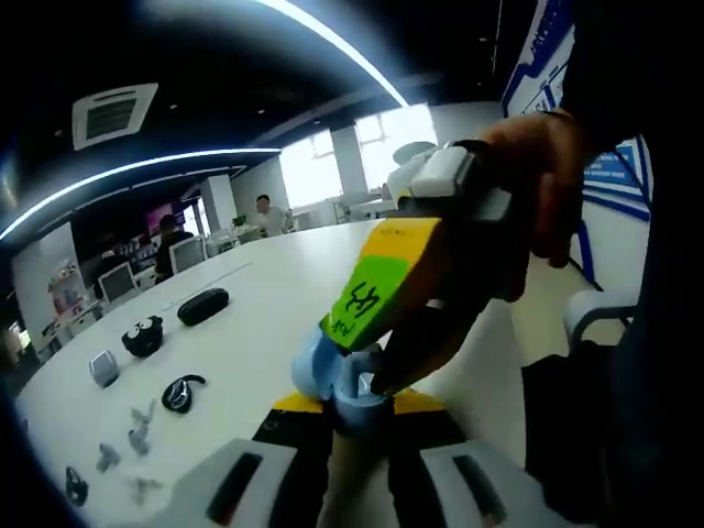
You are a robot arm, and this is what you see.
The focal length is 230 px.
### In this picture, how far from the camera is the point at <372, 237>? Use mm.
Around 79 millimetres.

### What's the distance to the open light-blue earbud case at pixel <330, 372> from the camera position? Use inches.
The camera is 3.5 inches from the open light-blue earbud case at pixel <330, 372>.

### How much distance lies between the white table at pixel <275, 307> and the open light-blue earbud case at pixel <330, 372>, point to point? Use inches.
About 8.2 inches apart.

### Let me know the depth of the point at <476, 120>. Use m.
3.160 metres, roughly.

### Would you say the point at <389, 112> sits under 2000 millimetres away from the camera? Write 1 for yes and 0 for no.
0

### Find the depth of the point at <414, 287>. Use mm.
Around 65 millimetres.

